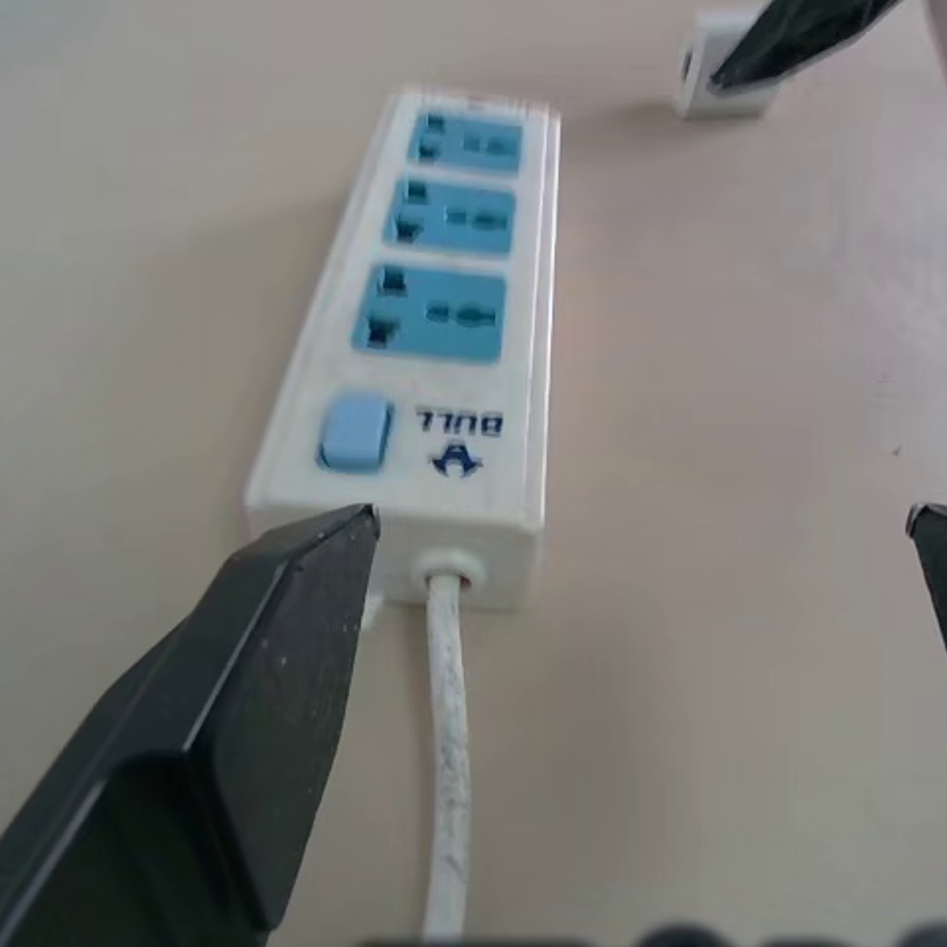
- the power strip at pixel x=411, y=413 width across (centimetres): 5.4
- the pale blue switch at pixel x=358, y=419 width (real) (centimetres): 1.2
